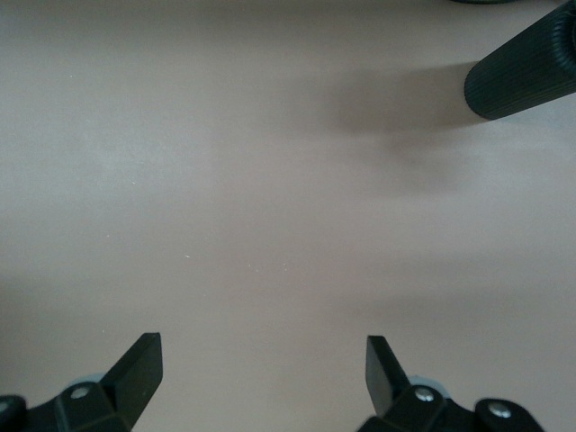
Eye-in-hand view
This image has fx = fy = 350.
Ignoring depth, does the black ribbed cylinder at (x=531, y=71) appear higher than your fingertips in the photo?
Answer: yes
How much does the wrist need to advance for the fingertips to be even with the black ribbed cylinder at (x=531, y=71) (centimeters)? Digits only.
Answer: 26.3
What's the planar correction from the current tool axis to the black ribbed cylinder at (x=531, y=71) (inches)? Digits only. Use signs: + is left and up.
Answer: [-11.7, 7.9]
